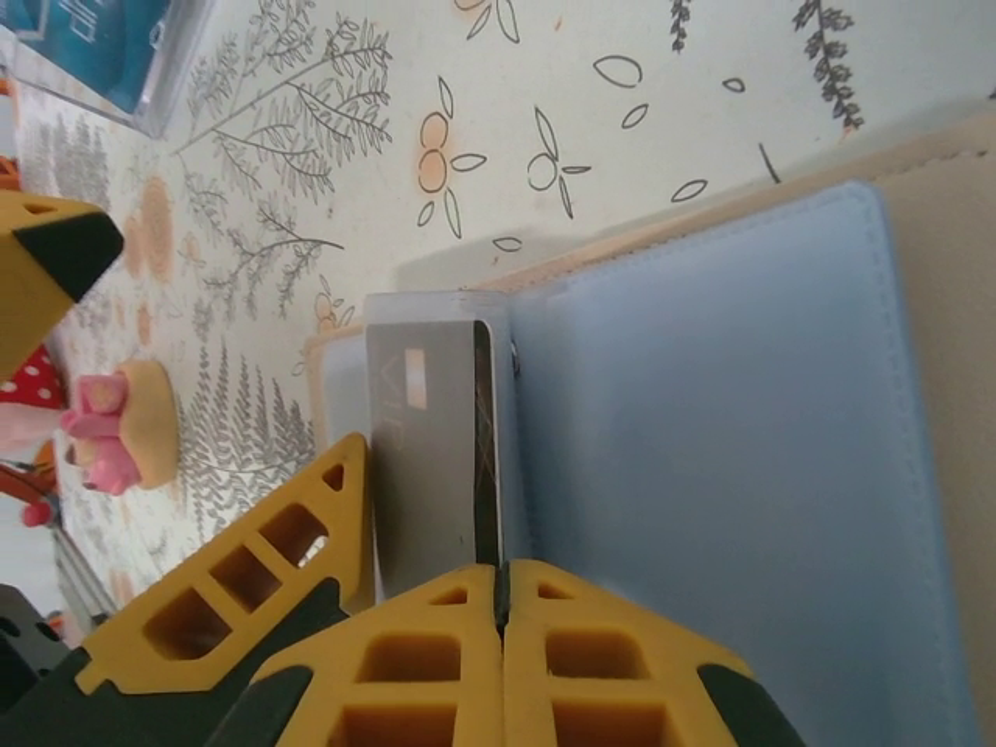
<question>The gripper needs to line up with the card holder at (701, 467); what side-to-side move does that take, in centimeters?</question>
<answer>2.8 centimeters right</answer>
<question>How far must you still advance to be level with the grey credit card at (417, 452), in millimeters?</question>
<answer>31 millimeters</answer>
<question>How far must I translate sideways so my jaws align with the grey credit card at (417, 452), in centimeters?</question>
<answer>1.6 centimeters left</answer>
